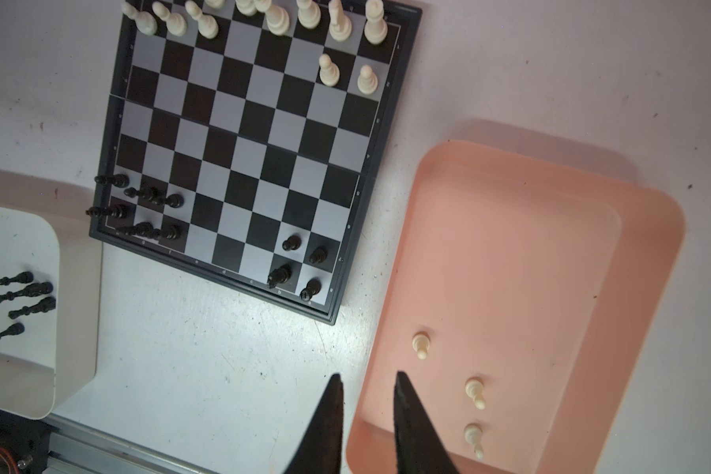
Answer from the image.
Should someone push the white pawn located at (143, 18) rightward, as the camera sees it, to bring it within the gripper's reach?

yes

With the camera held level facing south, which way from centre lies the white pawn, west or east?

east

